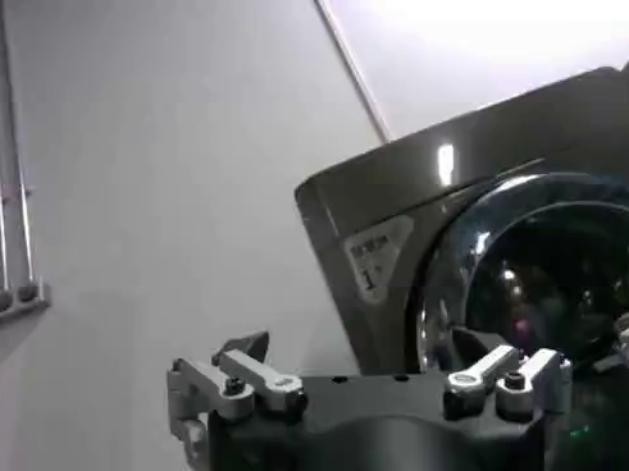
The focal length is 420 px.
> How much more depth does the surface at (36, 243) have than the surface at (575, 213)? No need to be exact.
1.0 m
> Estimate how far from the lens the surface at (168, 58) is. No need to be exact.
1.9 m
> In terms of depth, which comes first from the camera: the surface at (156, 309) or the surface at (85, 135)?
the surface at (156, 309)
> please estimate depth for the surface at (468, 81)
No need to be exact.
1.6 m
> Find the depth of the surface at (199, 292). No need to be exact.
1.5 m
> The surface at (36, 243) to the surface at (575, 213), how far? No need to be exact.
1.8 m
